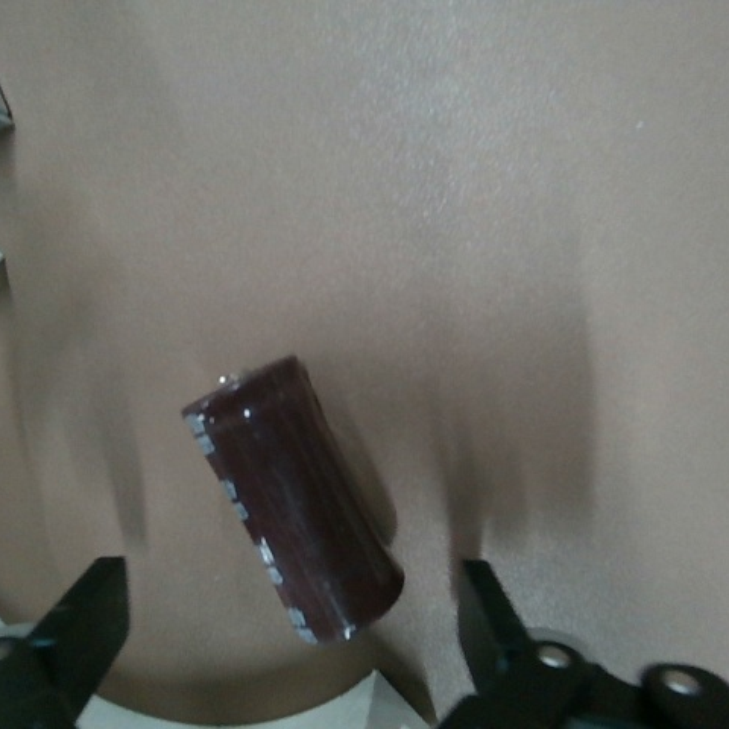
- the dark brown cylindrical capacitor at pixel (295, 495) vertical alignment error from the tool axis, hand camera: up by 3.7 cm
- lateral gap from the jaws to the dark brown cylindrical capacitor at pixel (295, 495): right by 0.3 cm
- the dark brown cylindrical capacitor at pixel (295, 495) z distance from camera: 13.0 cm
